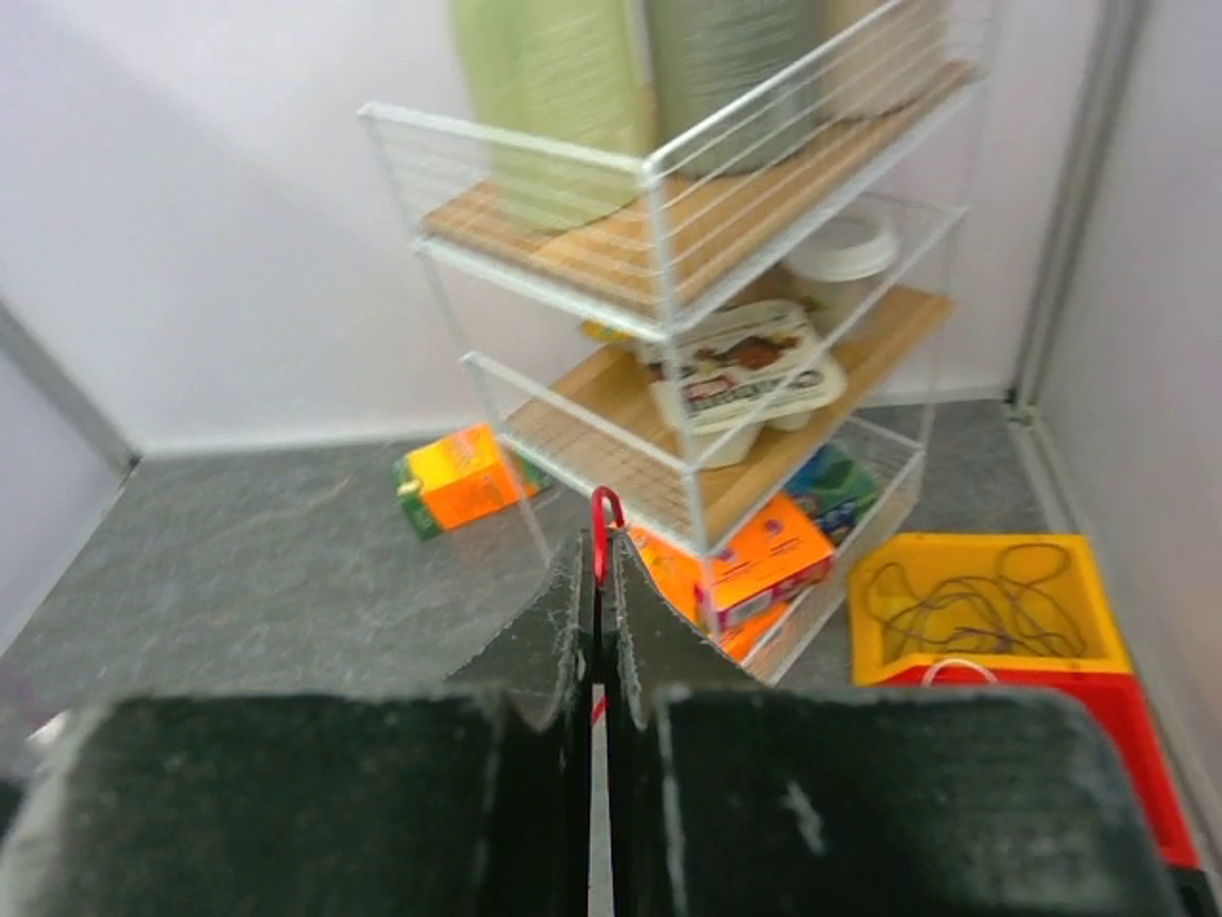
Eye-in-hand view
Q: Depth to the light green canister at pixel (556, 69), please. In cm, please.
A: 33.4 cm
